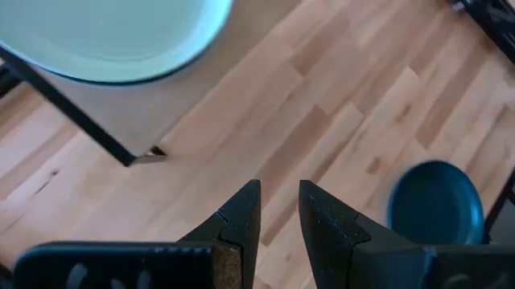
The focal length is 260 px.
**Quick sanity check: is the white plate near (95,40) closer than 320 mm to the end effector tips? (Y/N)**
Y.

